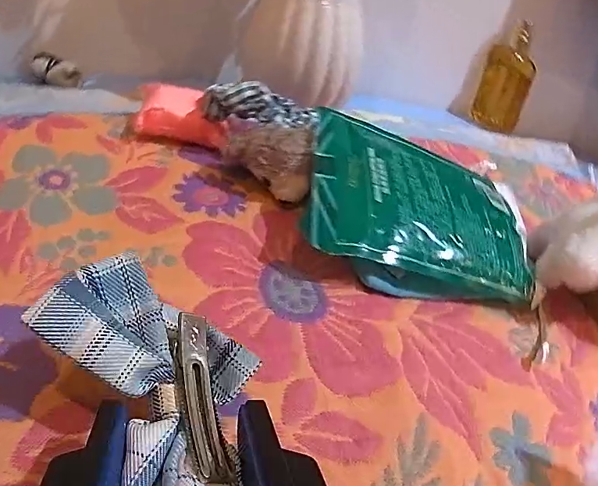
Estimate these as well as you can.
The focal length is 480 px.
**Question:** The blue plaid ribbon bow at (134, 326) is how far from the white vase at (301, 36)? No need to be exact. Spell it out.
**Answer:** twenty-five centimetres

**Question:** I'd like the distance from the camera to the blue plaid ribbon bow at (134, 326). No need to be exact. Spell it out.
**Answer:** twelve centimetres

**Question:** Where along the depth axis is the metal hair clip at (195, 394), counting from the camera? No need to be exact. Spell it out.
**Answer:** twelve centimetres

**Question:** For this image, determine the depth of the white vase at (301, 36). No need to be exact. Spell it out.
**Answer:** thirty-one centimetres

